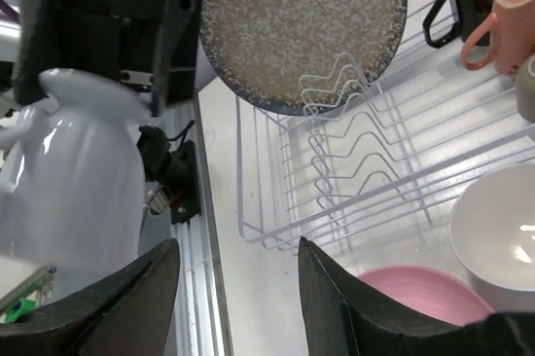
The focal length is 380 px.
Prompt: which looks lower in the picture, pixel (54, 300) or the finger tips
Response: In the picture, pixel (54, 300) appears lower than the finger tips.

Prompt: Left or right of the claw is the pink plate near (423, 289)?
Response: The pink plate? right.

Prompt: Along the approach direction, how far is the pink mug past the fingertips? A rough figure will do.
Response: About 290 mm, forward only.

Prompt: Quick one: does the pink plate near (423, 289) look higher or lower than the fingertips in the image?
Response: In the image, the pink plate near (423, 289) appears lower than the fingertips.

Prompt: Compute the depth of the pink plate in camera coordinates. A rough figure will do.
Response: 398 mm from the camera.

